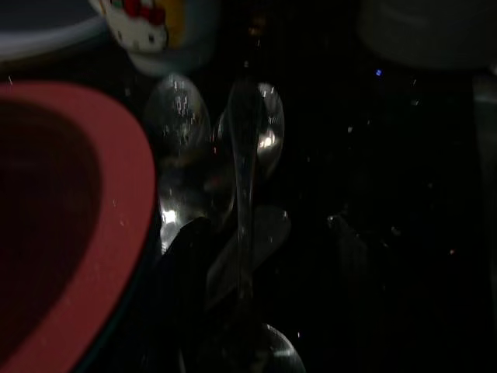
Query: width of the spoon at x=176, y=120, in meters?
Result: about 0.029 meters
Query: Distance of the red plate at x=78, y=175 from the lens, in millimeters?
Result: about 146 millimeters
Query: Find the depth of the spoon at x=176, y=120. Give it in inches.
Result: about 5.8 inches
